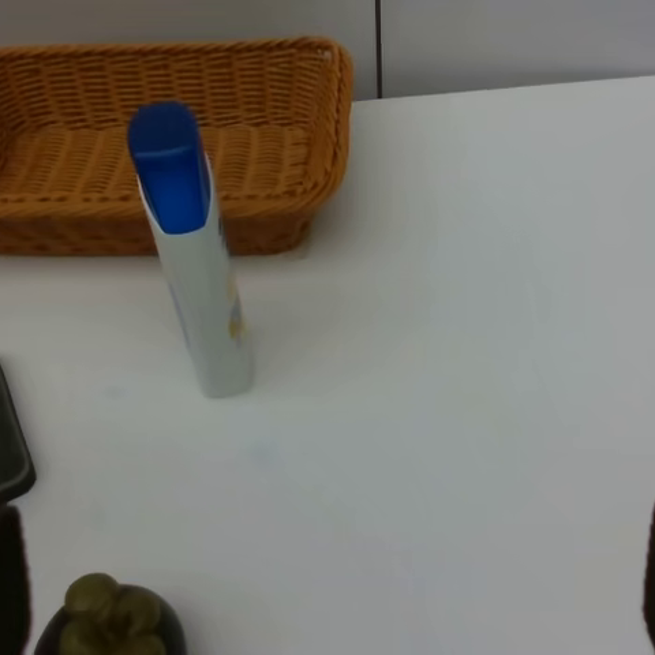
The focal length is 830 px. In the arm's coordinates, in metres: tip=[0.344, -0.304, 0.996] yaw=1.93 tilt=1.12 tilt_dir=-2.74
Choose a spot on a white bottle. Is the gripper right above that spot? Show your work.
White bottle: pixel (173, 173)
Going straight down, the gripper lands: below the image
Offset right in the image ≈ -0.065 m
Offset up in the image ≈ 0.230 m
Image right, in the arm's axes = (cos(yaw), sin(yaw)) = (cos(1.93), sin(1.93)) = (-0.352, 0.936)
Image up, in the arm's axes = (-sin(yaw), cos(yaw)) = (-0.936, -0.352)
Move = offset right × image right + offset up × image up = -0.065 × (-0.352, 0.936) + 0.230 × (-0.936, -0.352) = (-0.192, -0.142) m
Goal = tip + move = (0.344, -0.304) + (-0.192, -0.142) = (0.152, -0.446) m
Length of the move = √((-0.192)² + (-0.142)²) = 0.239 m
Lined up (within 0.02 m)? 0.239 ≥ 0.02, so no
